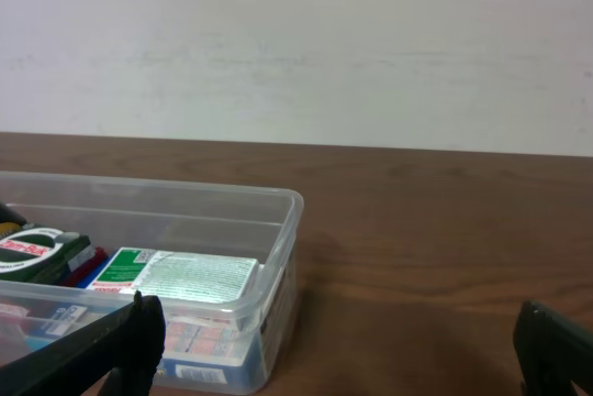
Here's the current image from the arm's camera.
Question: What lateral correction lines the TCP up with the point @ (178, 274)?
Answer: 12.0 centimetres to the left

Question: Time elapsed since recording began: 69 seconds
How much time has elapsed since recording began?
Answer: 69 seconds have elapsed since recording began.

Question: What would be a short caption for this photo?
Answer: Clear plastic bin holding small packages

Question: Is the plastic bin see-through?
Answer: Yes, the plastic bin is see-through.

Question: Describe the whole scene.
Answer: A clear plastic bin with several printed packages inside sits on the left of a brown wood-grain surface. A plain pale wall is behind it, and the dark tips of a gripper show at the lower left and lower right.

